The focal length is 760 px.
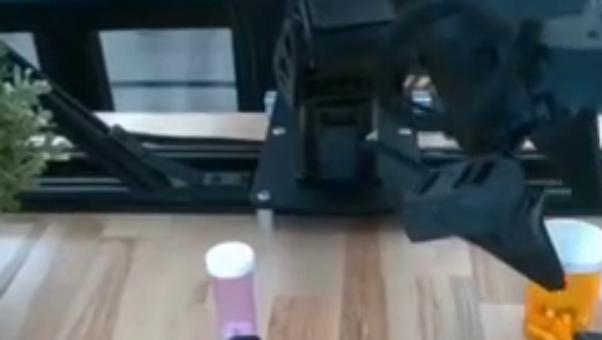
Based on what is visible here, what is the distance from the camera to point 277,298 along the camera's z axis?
0.488 m

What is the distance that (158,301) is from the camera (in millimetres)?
492

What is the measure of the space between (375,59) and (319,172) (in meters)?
0.100

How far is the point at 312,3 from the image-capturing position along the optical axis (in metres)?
0.493

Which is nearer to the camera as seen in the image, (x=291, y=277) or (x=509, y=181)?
(x=509, y=181)

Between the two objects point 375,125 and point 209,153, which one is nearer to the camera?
point 375,125

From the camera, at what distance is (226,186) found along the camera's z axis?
1.885 feet

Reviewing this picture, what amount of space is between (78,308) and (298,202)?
16.8 centimetres

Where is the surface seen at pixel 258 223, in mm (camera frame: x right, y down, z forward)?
(-31, 41, 566)

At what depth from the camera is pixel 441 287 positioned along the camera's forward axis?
49.0 cm

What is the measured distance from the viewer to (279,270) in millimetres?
514

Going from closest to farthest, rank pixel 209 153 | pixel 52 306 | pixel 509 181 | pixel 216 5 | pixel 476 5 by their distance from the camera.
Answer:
pixel 476 5 < pixel 509 181 < pixel 52 306 < pixel 209 153 < pixel 216 5

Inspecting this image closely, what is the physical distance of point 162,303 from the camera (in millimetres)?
489

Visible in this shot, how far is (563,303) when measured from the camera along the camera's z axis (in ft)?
1.378

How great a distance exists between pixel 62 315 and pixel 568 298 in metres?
0.310

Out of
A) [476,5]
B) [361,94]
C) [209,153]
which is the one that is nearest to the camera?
[476,5]

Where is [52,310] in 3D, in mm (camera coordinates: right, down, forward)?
(-158, 91, 488)

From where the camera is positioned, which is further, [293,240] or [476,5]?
[293,240]

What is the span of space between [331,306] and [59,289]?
182 millimetres

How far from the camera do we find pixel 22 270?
0.529 m

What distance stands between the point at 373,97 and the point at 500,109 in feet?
0.702

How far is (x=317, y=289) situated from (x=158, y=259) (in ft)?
0.388

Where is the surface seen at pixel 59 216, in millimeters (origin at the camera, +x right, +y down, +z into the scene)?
(-184, 37, 589)
